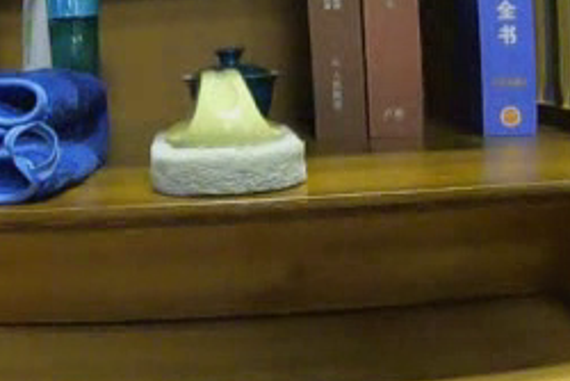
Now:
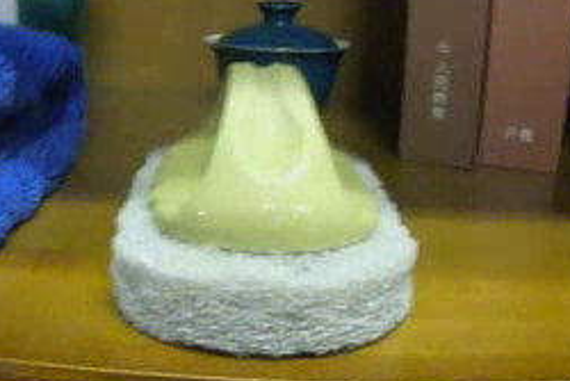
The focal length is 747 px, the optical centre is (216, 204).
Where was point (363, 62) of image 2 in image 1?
[288, 87]
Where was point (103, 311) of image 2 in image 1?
[150, 193]
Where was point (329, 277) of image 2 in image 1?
[257, 152]
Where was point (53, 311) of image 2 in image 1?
[123, 196]
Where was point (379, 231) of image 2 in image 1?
[283, 140]
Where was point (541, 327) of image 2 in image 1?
[377, 182]
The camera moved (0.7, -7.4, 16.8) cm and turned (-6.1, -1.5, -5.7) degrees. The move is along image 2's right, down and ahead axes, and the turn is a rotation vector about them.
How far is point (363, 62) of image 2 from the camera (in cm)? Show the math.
Match in image 1: (288, 87)
Lens distortion: too large to triangulate
Depth ≈ 45.5 cm
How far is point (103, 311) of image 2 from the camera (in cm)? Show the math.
Match in image 1: (150, 193)
Lens distortion: too large to triangulate
Depth ≈ 17.4 cm
